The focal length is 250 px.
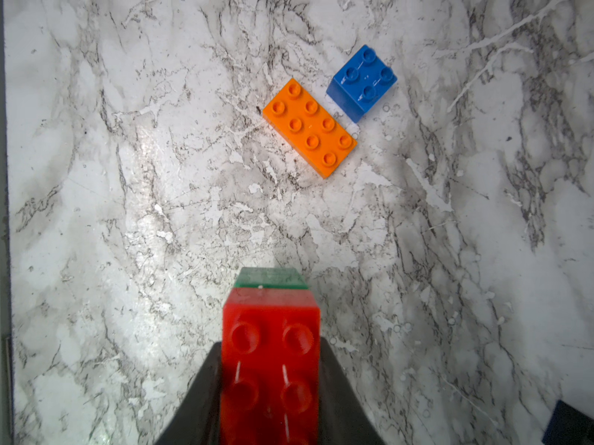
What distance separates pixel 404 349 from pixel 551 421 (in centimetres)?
11.6

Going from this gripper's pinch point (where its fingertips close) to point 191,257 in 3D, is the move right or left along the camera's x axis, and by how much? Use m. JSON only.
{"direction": "left", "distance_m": 0.064}

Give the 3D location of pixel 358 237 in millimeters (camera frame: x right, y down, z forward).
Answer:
(44, 10, 190)

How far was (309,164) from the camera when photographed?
7.17 inches

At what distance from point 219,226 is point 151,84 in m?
0.109

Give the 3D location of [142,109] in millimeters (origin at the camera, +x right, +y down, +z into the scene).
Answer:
(-113, -76, 166)

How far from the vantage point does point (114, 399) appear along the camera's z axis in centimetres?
16.3

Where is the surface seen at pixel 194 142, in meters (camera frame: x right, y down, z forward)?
(-0.075, -0.055, 0.172)

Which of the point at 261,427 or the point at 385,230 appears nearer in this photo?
the point at 261,427

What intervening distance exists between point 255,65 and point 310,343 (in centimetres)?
17.8

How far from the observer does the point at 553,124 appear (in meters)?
0.214

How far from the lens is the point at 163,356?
6.62 inches

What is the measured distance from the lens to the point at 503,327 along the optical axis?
0.677ft

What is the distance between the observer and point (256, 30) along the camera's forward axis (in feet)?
0.589

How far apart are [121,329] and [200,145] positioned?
0.442 ft

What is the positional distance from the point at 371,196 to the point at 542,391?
0.598 ft

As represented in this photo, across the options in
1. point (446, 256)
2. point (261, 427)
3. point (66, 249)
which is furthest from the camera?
point (446, 256)

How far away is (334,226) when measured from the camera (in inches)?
7.39

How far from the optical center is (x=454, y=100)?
0.663 feet

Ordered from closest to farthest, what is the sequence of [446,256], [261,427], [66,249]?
[261,427] → [66,249] → [446,256]

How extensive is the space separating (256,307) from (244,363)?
0.017 metres

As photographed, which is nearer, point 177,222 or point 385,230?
point 177,222

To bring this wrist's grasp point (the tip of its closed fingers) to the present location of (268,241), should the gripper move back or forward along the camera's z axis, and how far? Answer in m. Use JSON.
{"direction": "forward", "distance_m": 0.084}

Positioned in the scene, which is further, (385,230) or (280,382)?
(385,230)

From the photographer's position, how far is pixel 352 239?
7.47 inches

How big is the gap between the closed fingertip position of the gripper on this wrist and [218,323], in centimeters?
9.2

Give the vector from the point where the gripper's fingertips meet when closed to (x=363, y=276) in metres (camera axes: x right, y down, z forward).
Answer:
(0.059, -0.012, 0.095)
